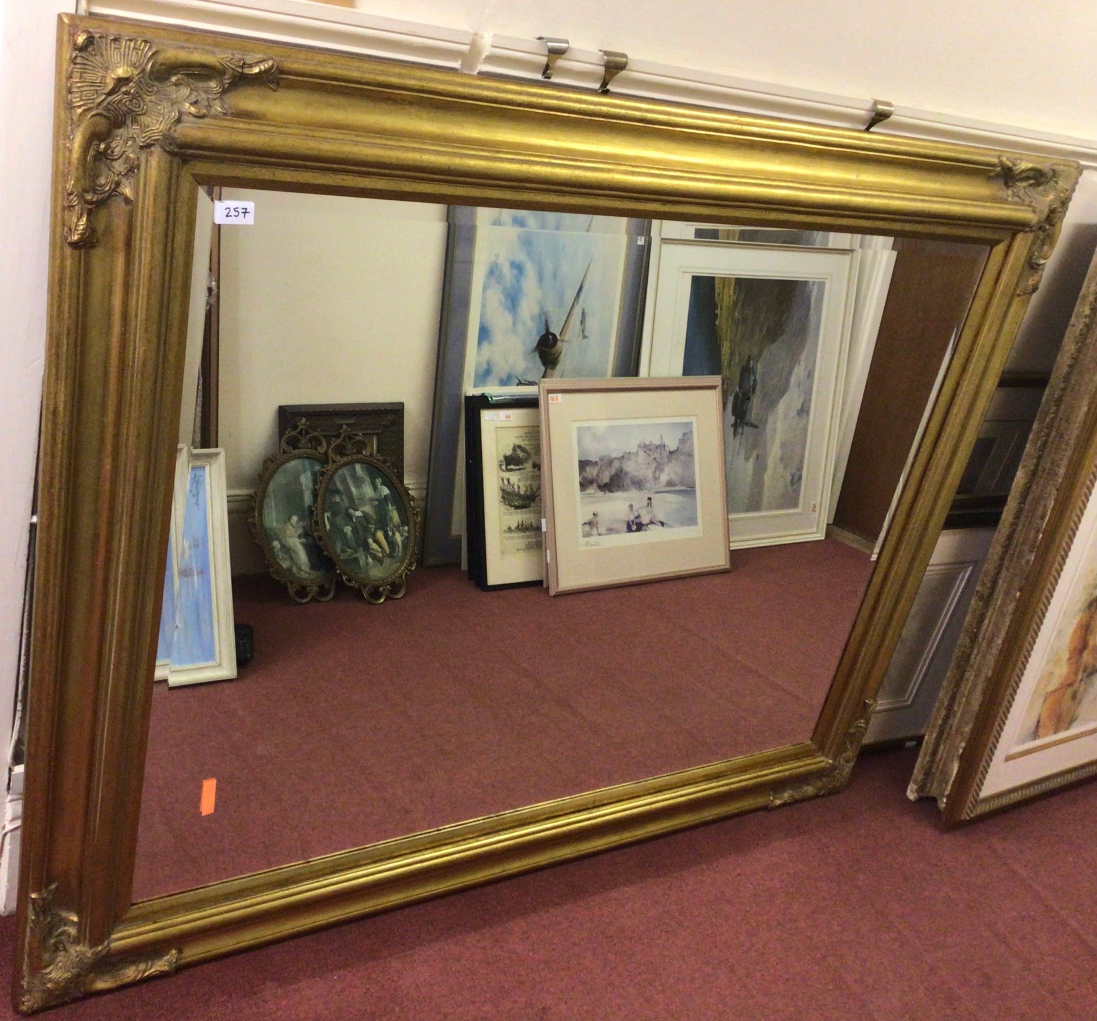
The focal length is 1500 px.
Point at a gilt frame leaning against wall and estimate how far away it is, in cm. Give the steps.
Position in the image: (137, 369)
Endpoints: (30, 706), (959, 146)
Size in the image = sqrt((959 - 30)^2 + (706 - 146)^2) = 1085 px
Real size ≈ 126.1 cm
Depth = focal length * real size / size in the image = 1500 * 126.1 / 1085 = 174.3 cm
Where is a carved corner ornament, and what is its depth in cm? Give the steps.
Position in the image: (135, 112)
Endpoints: (65, 195), (198, 51)
Size in the image = sqrt((198 - 65)^2 + (195 - 51)^2) = 196 px
Real size ≈ 20.2 cm
Depth = focal length * real size / size in the image = 1500 * 20.2 / 196 = 154.6 cm
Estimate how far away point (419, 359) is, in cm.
184.9
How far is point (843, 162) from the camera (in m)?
1.931
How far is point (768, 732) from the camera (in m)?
2.376
